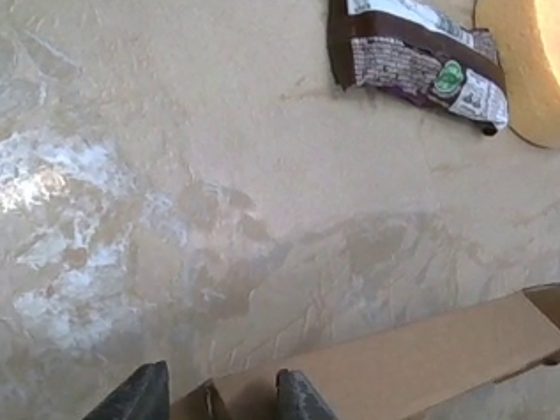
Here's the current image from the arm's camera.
Prompt: How far into the scene is the surface at (366, 154), counting from the camera? Give it in cm. Tell me briefly.
Response: The surface at (366, 154) appears at a camera distance of 31.5 centimetres.

Prompt: So how far away from us is the surface at (417, 75) in this picture? Give it in cm. Tell me briefly.
Response: The depth of the surface at (417, 75) is 32.5 centimetres.

Prompt: What's the depth to the surface at (15, 101)? Give it in cm. Tell me briefly.
Response: The surface at (15, 101) has a depth from the camera of 21.3 centimetres.

Prompt: Can you tell if the surface at (257, 205) is closer to the camera than the surface at (115, 223)?
Response: No.

